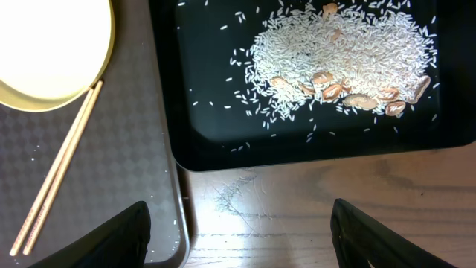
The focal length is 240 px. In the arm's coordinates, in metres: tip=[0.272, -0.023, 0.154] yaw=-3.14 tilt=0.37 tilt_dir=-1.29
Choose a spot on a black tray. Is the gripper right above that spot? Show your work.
Black tray: at (210, 129)
Where the gripper would land: (252, 155)
Offset right in the image ≈ -0.045 m
Offset up in the image ≈ 0.025 m
Image right, in the arm's axes = (cos(yaw), sin(yaw)) = (cos(-3.14), sin(-3.14)) = (-1.000, -0.002)
Image up, in the arm's axes = (-sin(yaw), cos(yaw)) = (0.002, -1.000)
Move = offset right · image right + offset up · image up = -0.045 · (-1.000, -0.002) + 0.025 · (0.002, -1.000) = (0.045, -0.025) m
New position = tip + move = (0.272, -0.023) + (0.045, -0.025) = (0.317, -0.048) m
Length of the move = √(0.045² + (-0.025)²) = 0.051 m
Lined up (within 0.02 m)? 0.051 ≥ 0.02, so no
